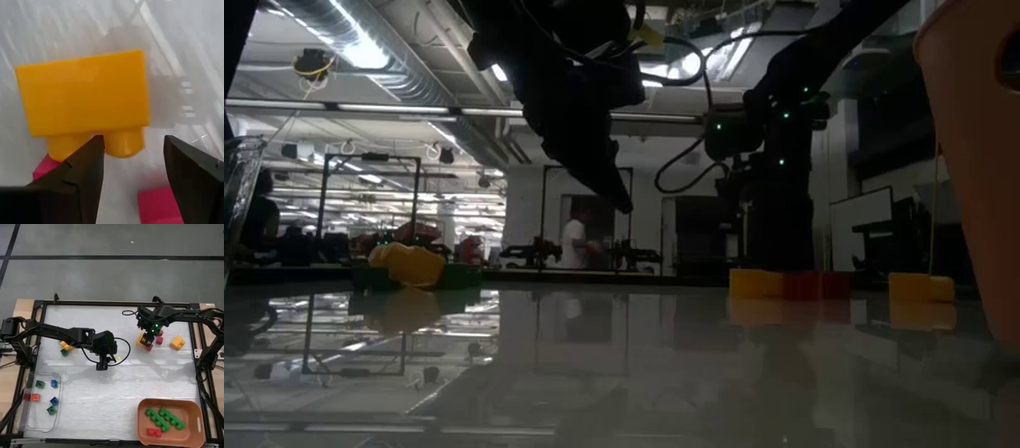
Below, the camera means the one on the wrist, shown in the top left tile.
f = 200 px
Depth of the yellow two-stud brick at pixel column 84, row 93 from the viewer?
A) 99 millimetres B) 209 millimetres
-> A) 99 millimetres
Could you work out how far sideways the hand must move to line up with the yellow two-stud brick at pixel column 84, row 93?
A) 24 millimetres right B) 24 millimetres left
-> B) 24 millimetres left
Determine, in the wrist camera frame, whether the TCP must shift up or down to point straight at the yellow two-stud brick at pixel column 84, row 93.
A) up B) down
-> A) up
